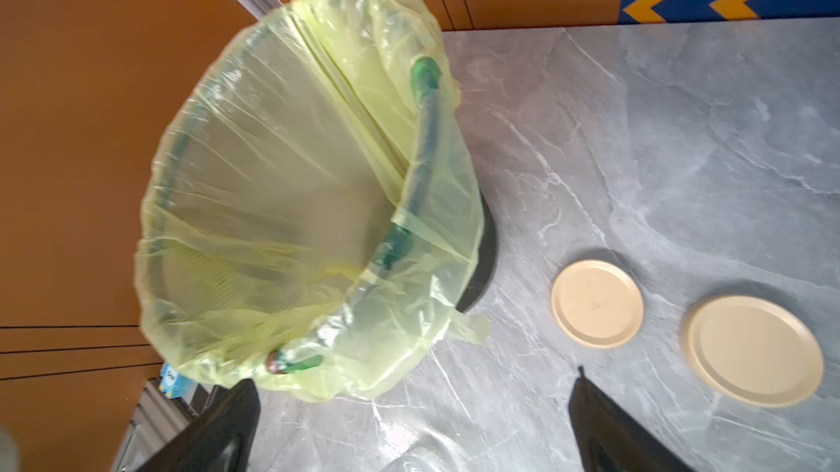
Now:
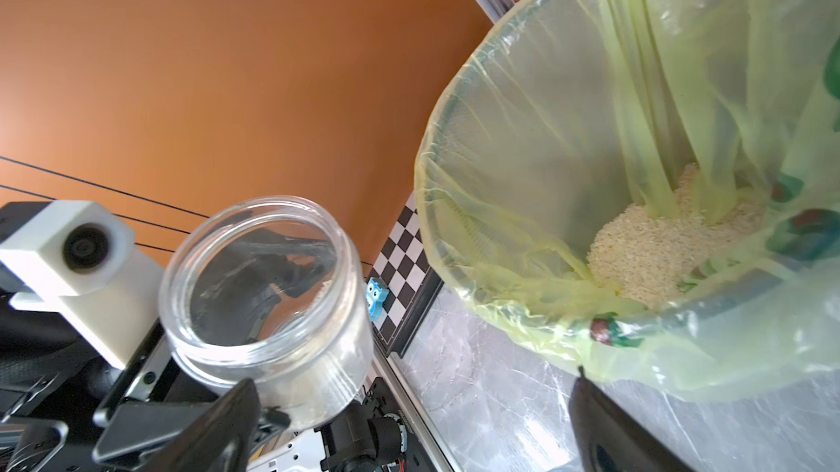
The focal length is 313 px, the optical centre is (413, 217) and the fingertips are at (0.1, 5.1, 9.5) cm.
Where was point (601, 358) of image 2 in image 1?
[315, 380]
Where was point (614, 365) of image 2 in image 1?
[327, 384]
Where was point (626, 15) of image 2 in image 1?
[326, 58]
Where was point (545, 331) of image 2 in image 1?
[234, 376]
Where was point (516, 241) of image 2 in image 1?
[286, 273]
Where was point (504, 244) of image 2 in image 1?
[274, 279]
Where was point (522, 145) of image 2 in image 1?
[281, 177]
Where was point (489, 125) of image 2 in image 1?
[234, 160]
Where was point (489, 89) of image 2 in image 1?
[224, 124]
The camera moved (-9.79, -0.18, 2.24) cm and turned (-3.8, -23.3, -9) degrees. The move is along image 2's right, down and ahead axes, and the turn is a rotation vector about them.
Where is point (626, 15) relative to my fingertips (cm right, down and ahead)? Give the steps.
Match in image 1: (326, 58)
Lens distortion: small
Corrected for the turn = (326, 58) rotated by (3.8, 23.3, 9) degrees = (483, 31)
Parallax in x = 483 - 626 = -143 px
Pixels from centre = 483 - 413 = 70 px
Depth = (focal length * move right - pixels from centre * move ahead) / parallax = (313 * (-9.79) - 70 * 2.24) / (-143) = (-3064.27 - 156.8) / (-143) = -3221.07 / (-143) = 22.5 cm
Right of the camera: about 15.4 cm
Down from the camera: about -13.6 cm
From the fingertips = (right, down, depth) - fingertips = (15.4, -13.6, 22.5) - (0.1, 5.1, 9.5) = (15.3, -18.7, 13.0) cm
Between the fingers? no
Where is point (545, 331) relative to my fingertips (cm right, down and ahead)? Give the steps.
Match in image 1: (234, 376)
Lens distortion: small
Corrected for the turn = (234, 376) rotated by (3.8, 23.3, 9) degrees = (363, 315)
Parallax in x = 363 - 545 = -182 px
Pixels from centre = 363 - 413 = -50 px
Depth = (focal length * move right - pixels from centre * move ahead) / parallax = (313 * (-9.79) - (-50) * 2.24) / (-182) = (-3064.27 - (-112)) / (-182) = -2952.27 / (-182) = 16.2 cm
Right of the camera: about 6.8 cm
Down from the camera: about 5.5 cm
From the fingertips = (right, down, depth) - fingertips = (6.8, 5.5, 16.2) - (0.1, 5.1, 9.5) = (6.7, 0.4, 6.7) cm
Between the fingers? no
